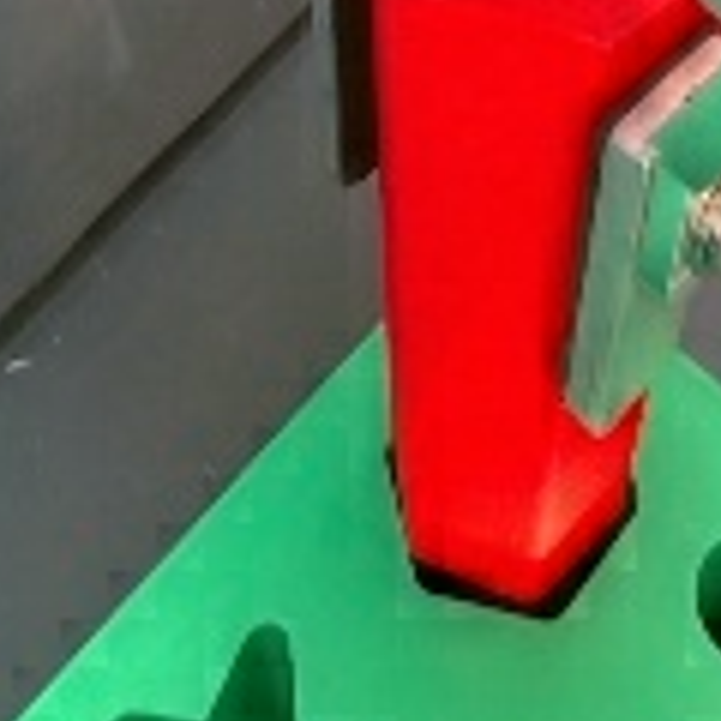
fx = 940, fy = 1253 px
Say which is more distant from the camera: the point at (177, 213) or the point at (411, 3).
The point at (177, 213)
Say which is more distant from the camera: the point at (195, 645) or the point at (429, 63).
The point at (195, 645)
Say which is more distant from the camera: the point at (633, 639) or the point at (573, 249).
The point at (633, 639)
